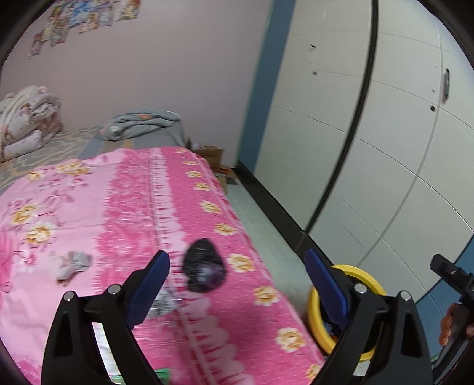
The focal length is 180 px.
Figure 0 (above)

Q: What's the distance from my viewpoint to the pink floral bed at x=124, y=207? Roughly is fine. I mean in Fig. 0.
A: About 37 centimetres
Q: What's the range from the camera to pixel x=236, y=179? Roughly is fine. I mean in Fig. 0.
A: About 189 centimetres
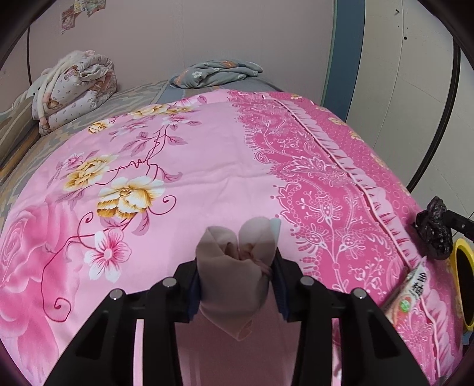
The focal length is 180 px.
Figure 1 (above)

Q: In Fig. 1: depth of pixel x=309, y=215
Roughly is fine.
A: About 19 centimetres
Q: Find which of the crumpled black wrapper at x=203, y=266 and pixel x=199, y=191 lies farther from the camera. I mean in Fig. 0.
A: Pixel x=199, y=191
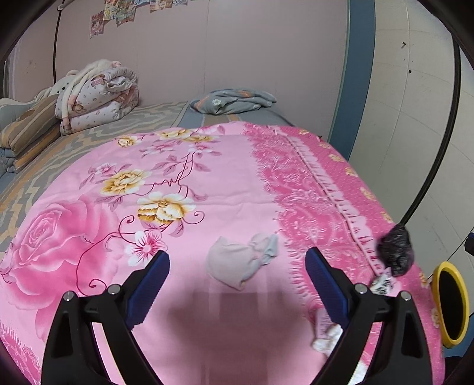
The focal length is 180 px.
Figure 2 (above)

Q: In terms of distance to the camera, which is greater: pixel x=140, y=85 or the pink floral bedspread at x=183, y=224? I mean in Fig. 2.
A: Pixel x=140, y=85
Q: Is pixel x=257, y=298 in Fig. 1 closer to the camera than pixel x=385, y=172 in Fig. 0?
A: Yes
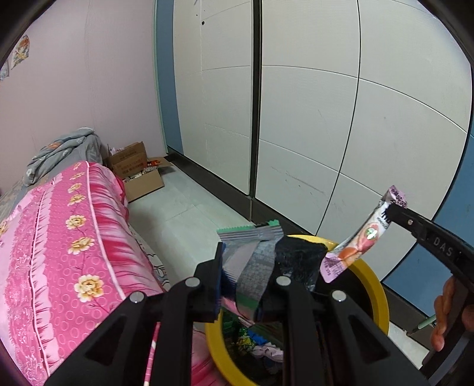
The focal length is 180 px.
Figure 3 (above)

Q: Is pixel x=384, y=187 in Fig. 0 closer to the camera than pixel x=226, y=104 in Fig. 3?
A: Yes
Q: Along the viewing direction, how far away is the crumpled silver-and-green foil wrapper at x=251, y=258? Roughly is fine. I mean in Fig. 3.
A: About 10 centimetres
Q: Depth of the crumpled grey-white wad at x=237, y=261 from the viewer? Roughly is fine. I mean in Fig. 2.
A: About 19 centimetres
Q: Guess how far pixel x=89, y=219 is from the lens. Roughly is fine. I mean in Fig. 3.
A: About 28 centimetres
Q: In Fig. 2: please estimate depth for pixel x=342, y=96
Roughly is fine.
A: About 125 centimetres
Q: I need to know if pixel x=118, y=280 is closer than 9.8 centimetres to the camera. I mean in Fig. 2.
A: No
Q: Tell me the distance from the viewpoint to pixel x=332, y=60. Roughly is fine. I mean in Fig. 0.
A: About 69 centimetres
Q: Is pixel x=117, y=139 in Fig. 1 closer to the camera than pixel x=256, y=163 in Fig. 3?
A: Yes
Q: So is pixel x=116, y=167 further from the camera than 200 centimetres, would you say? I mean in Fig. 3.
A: No
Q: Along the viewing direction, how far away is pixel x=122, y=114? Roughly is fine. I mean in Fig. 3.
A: About 117 centimetres
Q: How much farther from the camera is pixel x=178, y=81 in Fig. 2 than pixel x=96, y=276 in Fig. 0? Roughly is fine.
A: 102 centimetres
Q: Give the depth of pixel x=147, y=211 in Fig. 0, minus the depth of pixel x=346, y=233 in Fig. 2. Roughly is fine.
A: 11 centimetres
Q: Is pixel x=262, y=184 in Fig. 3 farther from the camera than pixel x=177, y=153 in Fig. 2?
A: Yes
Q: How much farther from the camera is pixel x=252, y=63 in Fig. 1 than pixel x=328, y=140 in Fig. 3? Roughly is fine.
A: 53 centimetres
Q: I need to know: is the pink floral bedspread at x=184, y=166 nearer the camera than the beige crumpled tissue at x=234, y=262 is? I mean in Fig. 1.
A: No
